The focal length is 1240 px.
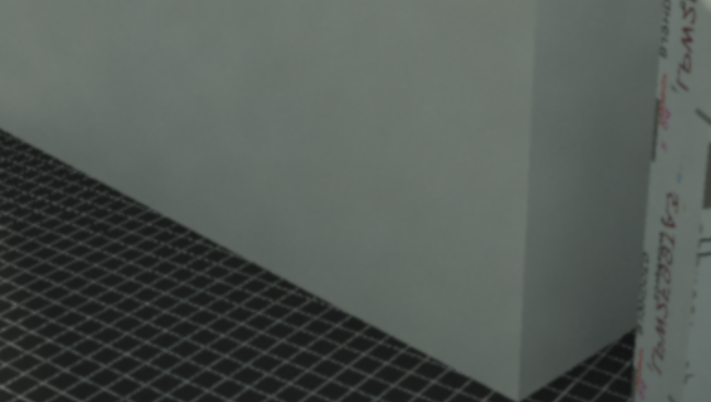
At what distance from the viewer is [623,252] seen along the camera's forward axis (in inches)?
18.31

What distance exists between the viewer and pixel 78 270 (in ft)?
1.75

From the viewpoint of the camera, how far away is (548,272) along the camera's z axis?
1.420 feet

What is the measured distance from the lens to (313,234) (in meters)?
0.50

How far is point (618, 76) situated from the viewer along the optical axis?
42.7cm

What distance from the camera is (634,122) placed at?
1.454 ft

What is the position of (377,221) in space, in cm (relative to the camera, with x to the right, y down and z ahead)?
(0.8, 0.8, 47.0)

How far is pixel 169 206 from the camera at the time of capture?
577 millimetres

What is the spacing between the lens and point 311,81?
0.47 metres

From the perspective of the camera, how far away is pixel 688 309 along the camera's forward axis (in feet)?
1.23
